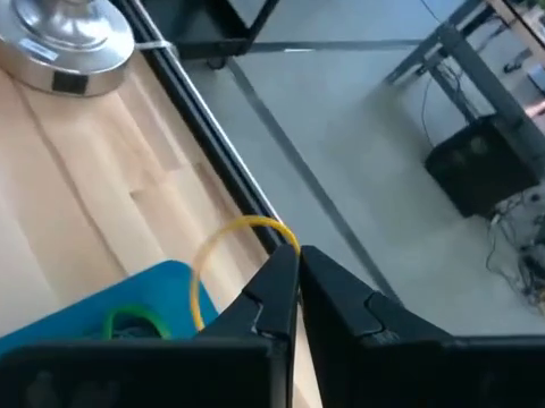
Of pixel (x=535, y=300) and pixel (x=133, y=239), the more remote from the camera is pixel (x=535, y=300).
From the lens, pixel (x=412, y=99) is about 2.82 m away.
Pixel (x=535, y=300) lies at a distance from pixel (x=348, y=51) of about 2.09 m.
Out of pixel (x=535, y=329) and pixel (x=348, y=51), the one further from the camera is pixel (x=348, y=51).
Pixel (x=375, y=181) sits 2.06 m from the camera.
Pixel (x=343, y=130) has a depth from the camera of 2.14 m.
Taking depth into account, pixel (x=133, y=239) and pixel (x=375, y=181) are 1.89 m apart.
